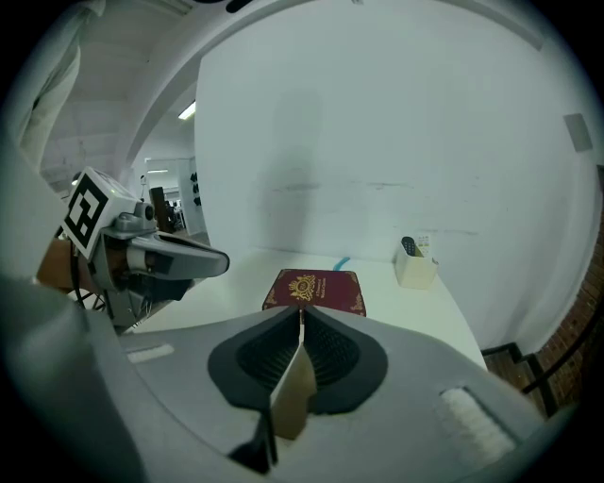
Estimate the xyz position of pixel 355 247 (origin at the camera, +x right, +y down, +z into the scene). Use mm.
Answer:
(203, 34, 526)

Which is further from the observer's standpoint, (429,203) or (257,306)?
(429,203)

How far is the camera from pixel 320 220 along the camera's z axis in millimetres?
543

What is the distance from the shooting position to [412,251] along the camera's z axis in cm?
37.6

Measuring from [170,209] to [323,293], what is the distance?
603.0cm

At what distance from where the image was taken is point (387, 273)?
0.432 m

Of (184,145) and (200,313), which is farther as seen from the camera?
(184,145)

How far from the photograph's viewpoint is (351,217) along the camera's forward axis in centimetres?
49.6

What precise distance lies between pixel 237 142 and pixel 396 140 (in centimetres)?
65.4

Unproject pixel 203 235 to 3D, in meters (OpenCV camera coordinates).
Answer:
(-2.976, -0.104, 3.798)

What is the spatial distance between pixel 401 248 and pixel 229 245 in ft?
2.737

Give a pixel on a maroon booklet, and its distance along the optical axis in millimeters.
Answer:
[316,289], 331 millimeters

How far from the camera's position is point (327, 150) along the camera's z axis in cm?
45.0

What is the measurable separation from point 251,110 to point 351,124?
43.8cm

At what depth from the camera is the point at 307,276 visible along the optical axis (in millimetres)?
380

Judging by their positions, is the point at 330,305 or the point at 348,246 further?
the point at 348,246

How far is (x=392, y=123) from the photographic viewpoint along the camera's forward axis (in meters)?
0.341

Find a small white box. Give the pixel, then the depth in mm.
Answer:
[416, 267], 322 mm

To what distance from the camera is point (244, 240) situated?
72.4 cm
